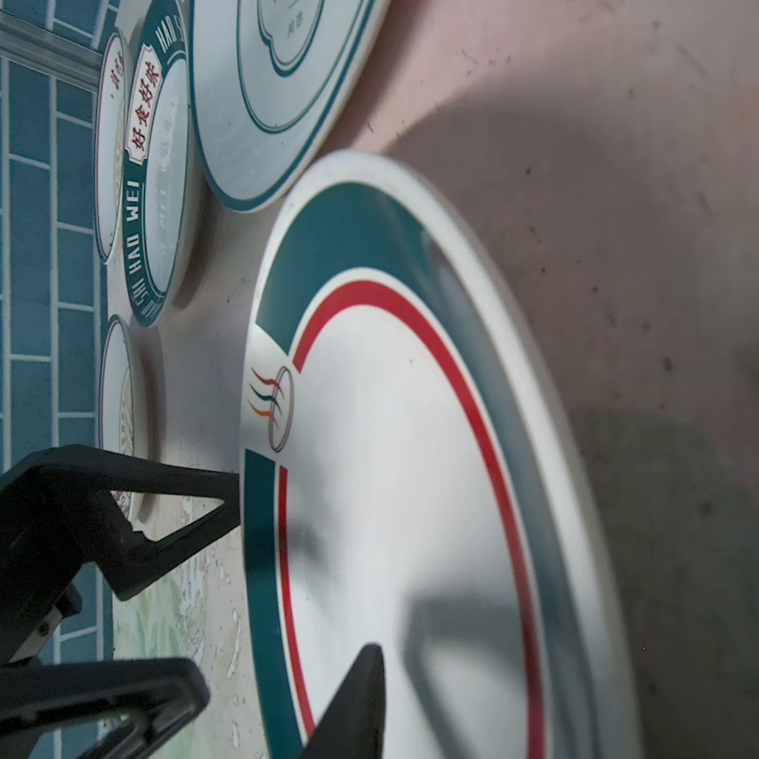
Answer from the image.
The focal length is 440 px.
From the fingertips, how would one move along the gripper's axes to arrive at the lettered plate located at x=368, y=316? Left 0.8 inches, then up 2.3 inches, then forward 1.6 inches
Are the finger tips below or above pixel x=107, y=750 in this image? Above
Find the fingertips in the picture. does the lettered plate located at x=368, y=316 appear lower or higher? Higher
